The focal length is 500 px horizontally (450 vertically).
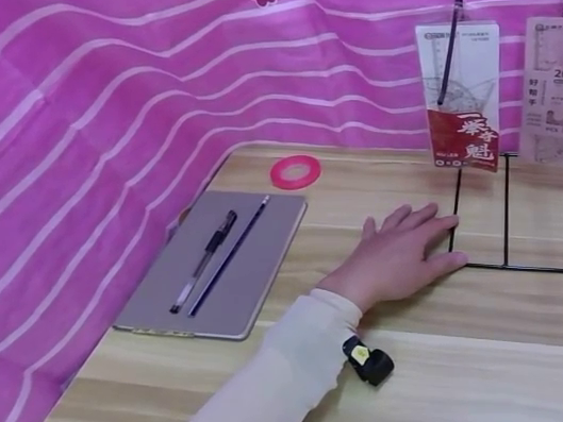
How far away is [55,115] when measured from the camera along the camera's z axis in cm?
53.1

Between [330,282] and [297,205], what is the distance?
192mm

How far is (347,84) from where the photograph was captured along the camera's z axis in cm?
63.7

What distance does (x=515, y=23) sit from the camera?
1.518ft

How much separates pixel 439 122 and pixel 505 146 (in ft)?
0.568

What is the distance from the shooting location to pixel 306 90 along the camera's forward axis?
0.663 metres

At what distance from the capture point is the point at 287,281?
60.5 centimetres

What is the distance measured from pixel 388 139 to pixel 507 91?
193 millimetres

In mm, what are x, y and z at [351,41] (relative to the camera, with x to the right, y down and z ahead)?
(76, -222, 570)

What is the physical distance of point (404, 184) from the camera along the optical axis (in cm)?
65.1

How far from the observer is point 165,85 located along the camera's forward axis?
644 mm

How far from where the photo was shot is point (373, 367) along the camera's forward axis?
46.8 centimetres

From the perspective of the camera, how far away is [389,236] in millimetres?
539

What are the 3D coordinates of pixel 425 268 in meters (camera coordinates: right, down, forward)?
(0.143, 0.068, 0.503)

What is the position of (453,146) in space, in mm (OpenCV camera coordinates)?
(198, -82, 558)

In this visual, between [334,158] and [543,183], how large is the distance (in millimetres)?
298
